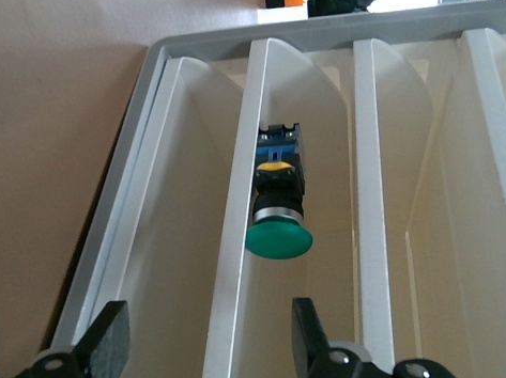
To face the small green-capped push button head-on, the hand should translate 3.1 cm to the right and 1.5 cm up.
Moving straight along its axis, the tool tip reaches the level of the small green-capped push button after 6.6 cm.
